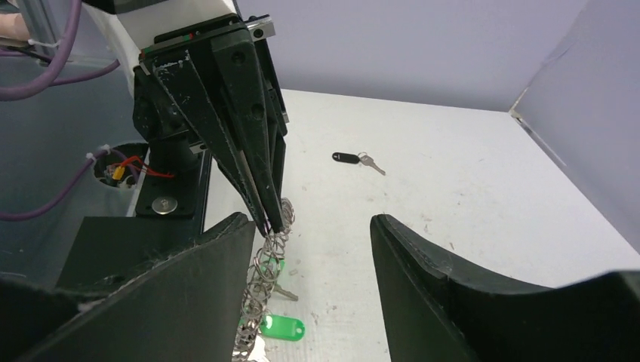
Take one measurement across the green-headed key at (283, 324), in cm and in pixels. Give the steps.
Actual size ~ 2.3 cm
Opposite edges: (281, 339), (285, 316)
Size in pixels = sqrt((285 - 281)**2 + (339 - 316)**2) = 23 px
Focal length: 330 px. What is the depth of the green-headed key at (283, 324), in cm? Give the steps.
Depth = focal length * actual size / size in pixels = 330 * 2.3 / 23 = 33.0 cm
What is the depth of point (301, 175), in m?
0.518
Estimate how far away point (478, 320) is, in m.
0.054
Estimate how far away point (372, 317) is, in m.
0.374
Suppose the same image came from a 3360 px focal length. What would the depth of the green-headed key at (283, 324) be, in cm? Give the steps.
Depth = focal length * actual size / size in pixels = 3360 * 2.3 / 23 = 336.0 cm
